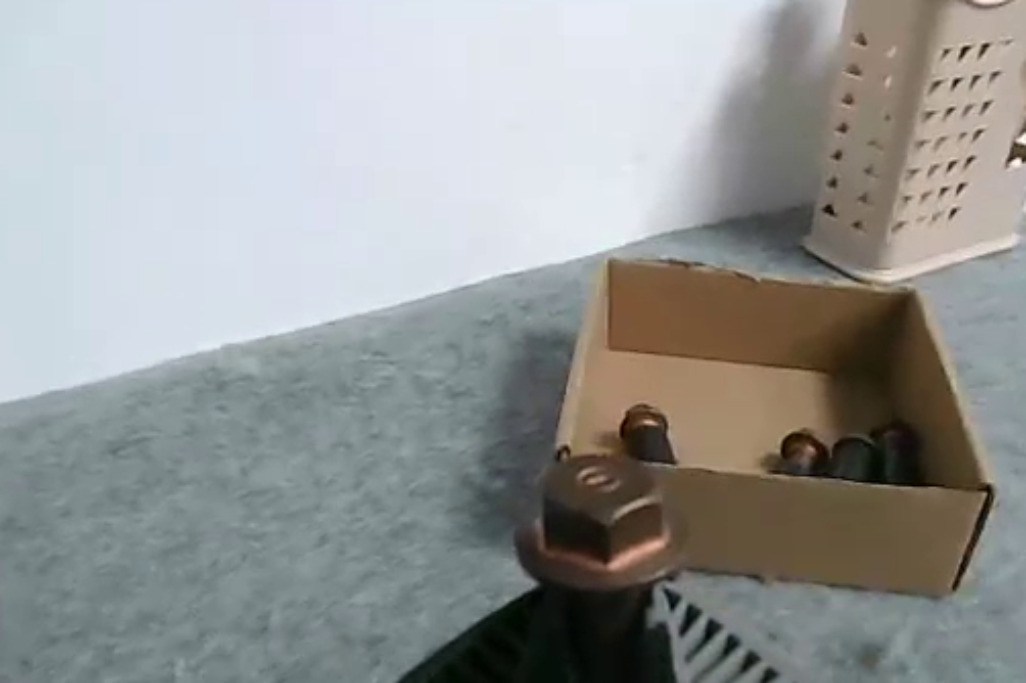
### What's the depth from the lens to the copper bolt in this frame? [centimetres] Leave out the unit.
11.5

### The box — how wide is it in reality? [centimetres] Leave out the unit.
15.3

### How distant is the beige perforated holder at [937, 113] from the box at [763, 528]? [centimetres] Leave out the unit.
27.0

